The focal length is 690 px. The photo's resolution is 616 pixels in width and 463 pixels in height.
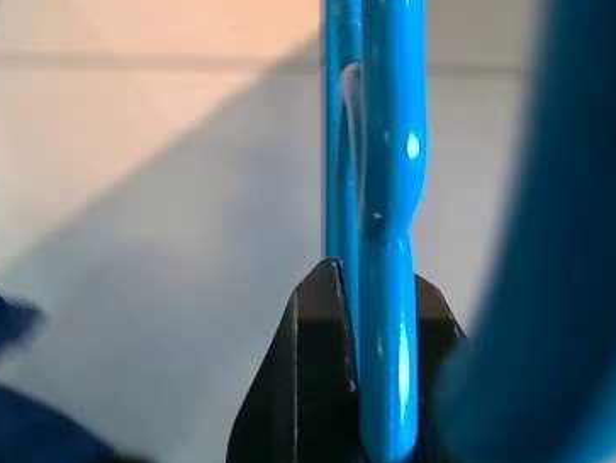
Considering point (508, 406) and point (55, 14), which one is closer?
point (508, 406)

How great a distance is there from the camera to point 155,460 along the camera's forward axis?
27.74 inches

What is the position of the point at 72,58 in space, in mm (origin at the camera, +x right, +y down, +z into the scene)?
(-302, -223, 864)

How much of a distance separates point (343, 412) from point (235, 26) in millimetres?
811

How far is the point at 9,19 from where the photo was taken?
2.925 feet

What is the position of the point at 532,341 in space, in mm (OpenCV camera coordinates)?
(20, 10, 62)

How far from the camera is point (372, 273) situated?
6.9 centimetres

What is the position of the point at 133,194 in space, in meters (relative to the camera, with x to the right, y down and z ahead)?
(-0.207, -0.046, 0.810)

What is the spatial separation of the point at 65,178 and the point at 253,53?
274mm

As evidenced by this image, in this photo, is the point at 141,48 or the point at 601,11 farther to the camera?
the point at 141,48

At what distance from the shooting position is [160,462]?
70.9 centimetres

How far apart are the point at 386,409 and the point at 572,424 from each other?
17 millimetres

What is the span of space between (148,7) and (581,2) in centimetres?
88.2

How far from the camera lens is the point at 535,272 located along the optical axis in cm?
6.1

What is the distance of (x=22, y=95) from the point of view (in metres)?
0.866

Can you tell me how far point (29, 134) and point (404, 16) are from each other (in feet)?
2.858

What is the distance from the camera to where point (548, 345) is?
2.41 inches

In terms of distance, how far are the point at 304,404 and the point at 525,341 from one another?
23 mm

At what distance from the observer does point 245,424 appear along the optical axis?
0.071m

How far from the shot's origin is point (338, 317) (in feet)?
0.265
